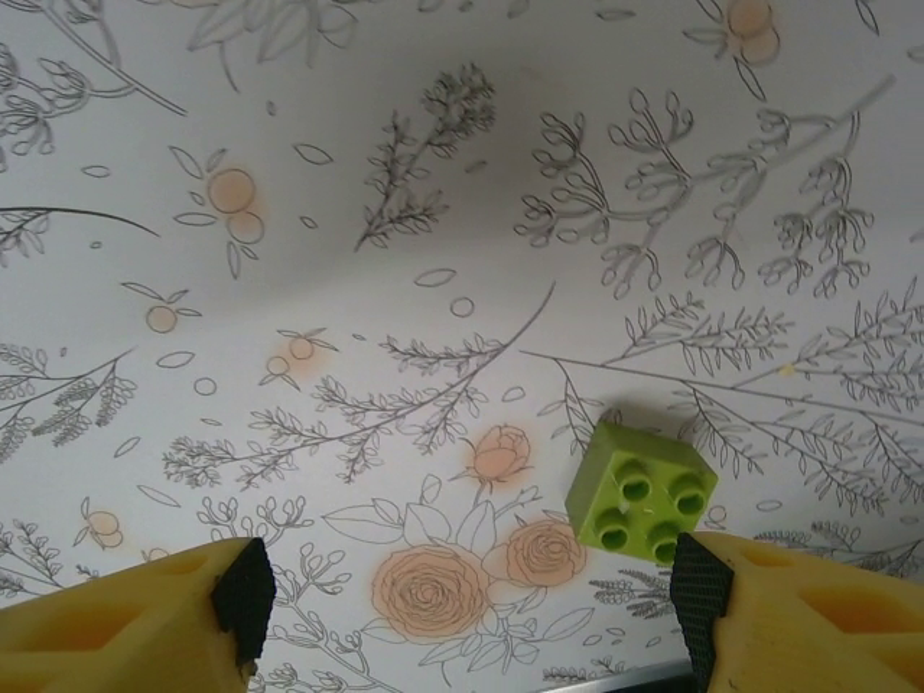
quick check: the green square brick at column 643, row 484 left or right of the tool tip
Right, that's it.
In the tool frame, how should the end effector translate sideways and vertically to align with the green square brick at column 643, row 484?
Go 1.9 inches to the right and 1.1 inches down.
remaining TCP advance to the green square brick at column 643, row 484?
2.1 inches ahead.
